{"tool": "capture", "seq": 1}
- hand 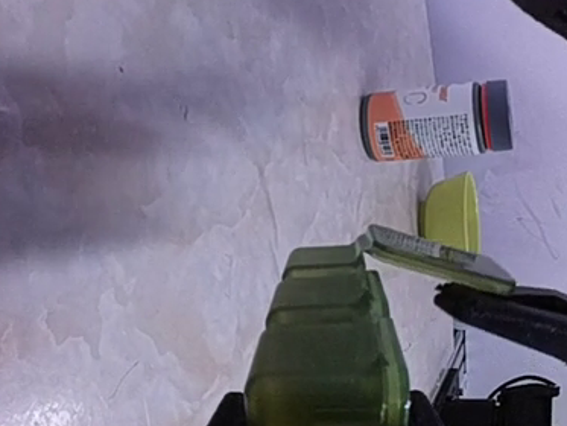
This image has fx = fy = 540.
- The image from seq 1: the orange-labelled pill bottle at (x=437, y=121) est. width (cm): 4.9
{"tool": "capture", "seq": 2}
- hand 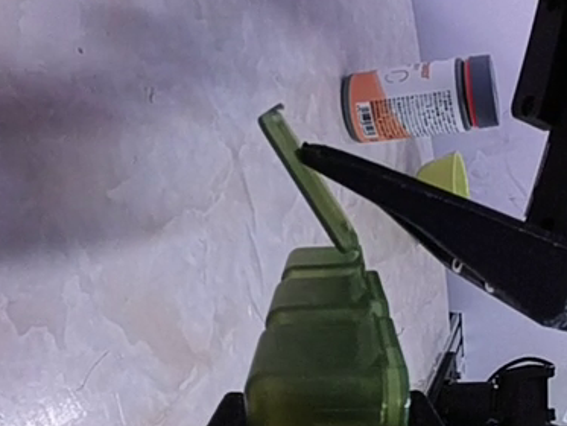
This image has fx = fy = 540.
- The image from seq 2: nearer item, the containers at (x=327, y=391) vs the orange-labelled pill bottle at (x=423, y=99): containers
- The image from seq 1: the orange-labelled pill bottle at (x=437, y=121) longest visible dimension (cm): 10.8
